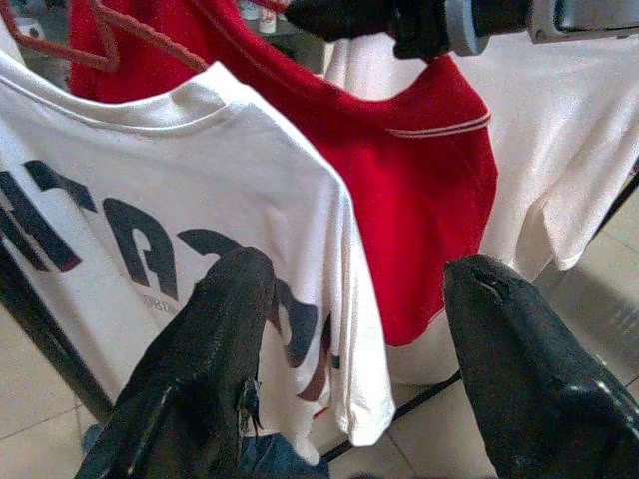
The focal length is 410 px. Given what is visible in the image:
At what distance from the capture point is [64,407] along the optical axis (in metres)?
0.86

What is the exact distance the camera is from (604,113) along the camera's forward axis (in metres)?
0.43

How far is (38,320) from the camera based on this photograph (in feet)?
1.02

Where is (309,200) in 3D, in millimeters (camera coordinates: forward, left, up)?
(247, 8, 24)

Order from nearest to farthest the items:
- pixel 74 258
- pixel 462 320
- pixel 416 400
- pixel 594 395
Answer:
pixel 594 395
pixel 462 320
pixel 74 258
pixel 416 400

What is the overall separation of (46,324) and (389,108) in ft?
1.04

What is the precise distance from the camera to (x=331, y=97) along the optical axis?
27.3 cm

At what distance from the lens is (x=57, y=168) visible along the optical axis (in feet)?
0.96

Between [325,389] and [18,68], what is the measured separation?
0.33 metres

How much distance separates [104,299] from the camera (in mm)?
390

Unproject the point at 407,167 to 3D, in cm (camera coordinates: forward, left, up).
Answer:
(31.7, -6.7, 5.7)

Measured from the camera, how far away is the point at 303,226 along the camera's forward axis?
10.32 inches

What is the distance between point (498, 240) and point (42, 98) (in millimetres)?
544

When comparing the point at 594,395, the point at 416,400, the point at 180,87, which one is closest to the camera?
the point at 594,395

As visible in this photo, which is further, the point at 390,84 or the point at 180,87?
the point at 390,84

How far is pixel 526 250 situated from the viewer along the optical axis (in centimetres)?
57.5

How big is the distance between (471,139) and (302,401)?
277mm

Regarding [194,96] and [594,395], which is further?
[194,96]

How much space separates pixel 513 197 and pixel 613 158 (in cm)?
11.3

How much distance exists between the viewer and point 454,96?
0.27 meters

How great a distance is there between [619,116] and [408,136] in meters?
0.29

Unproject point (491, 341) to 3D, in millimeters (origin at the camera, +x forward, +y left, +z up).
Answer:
(75, -32, -19)
